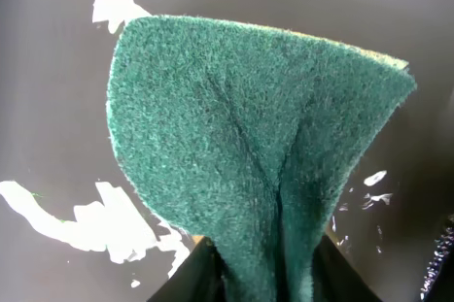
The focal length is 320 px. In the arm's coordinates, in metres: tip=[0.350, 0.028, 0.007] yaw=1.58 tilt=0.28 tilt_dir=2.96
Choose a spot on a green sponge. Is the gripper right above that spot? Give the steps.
Green sponge: at (251, 106)
Going straight down, the gripper lands at: (264, 242)
Offset right in the picture ≈ -0.005 m
Offset up in the picture ≈ 0.042 m
Picture right, in the arm's axes = (cos(yaw), sin(yaw)) = (cos(1.58), sin(1.58)) = (-0.009, 1.000)
Picture up, in the arm's axes = (-sin(yaw), cos(yaw)) = (-1.000, -0.009)
Move = offset right · picture right + offset up · picture up = -0.005 · (-0.009, 1.000) + 0.042 · (-1.000, -0.009) = (-0.042, -0.005) m
New position = tip + move = (0.350, 0.028) + (-0.042, -0.005) = (0.308, 0.023) m
Length of the move = √((-0.042)² + (-0.005)²) = 0.042 m
Lined up (within 0.02 m)? 0.042 ≥ 0.02, so no
